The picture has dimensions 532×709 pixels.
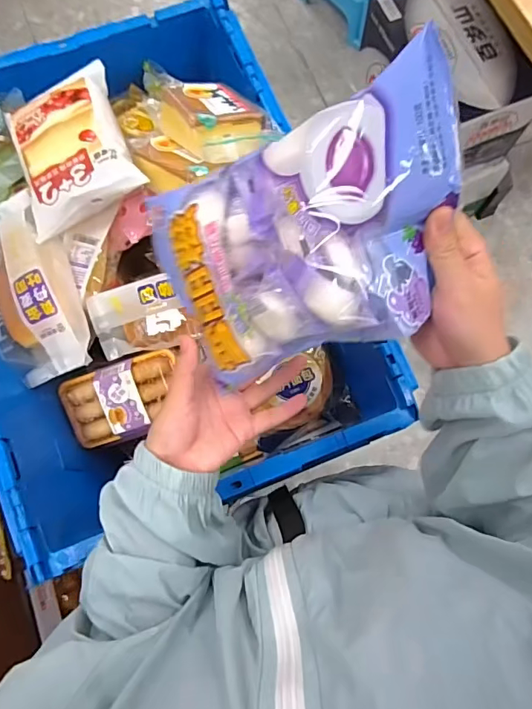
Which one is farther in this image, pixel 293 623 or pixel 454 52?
pixel 454 52

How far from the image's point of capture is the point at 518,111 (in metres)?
1.048

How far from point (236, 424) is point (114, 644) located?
0.166 m

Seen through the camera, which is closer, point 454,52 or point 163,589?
point 163,589

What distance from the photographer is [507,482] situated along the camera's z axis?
0.992 ft

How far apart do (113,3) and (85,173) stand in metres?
1.716

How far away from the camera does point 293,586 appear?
28.6cm

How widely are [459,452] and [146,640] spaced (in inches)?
9.37

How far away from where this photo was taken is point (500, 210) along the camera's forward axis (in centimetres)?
150.4

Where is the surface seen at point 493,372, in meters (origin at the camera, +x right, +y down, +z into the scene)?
(0.135, 0.011, 0.282)

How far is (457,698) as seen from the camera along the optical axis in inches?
6.86

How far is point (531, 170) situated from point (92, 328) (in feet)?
5.127

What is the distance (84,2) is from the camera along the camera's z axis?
1830 millimetres

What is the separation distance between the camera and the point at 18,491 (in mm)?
467

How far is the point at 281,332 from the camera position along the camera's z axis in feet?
0.970

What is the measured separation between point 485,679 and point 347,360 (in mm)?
447

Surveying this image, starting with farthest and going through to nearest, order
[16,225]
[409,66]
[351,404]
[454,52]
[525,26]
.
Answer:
1. [454,52]
2. [525,26]
3. [351,404]
4. [16,225]
5. [409,66]

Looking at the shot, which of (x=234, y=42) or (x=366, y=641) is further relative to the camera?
(x=234, y=42)

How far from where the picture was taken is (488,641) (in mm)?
190

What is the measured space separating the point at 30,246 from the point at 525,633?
0.550 m

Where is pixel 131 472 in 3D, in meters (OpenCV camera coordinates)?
(-0.101, 0.088, 0.360)

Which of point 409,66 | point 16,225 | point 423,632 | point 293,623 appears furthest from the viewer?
point 16,225

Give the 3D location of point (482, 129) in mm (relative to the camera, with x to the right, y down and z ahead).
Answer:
(471, -488, 1049)
